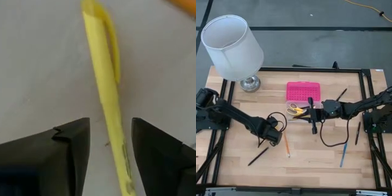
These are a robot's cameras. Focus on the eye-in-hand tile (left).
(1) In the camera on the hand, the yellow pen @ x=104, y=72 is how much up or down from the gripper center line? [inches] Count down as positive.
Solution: -0.9
